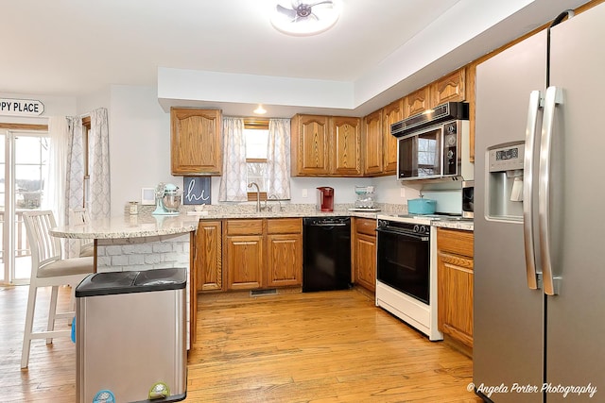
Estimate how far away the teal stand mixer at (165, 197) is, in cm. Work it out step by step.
Endpoints: (167, 183), (167, 215)
Physical size: about 29.4 cm
Size in pixels = 215 - 183 = 32 px
Focal length: about 350 px
Depth = focal length * physical size / size in pixels = 350 * 29.4 / 32 = 321.6 cm
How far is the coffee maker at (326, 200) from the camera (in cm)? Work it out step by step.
Endpoints: (325, 186), (325, 212)
Physical size: about 32.4 cm
Size in pixels = 212 - 186 = 26 px
Depth = focal length * physical size / size in pixels = 350 * 32.4 / 26 = 436.2 cm
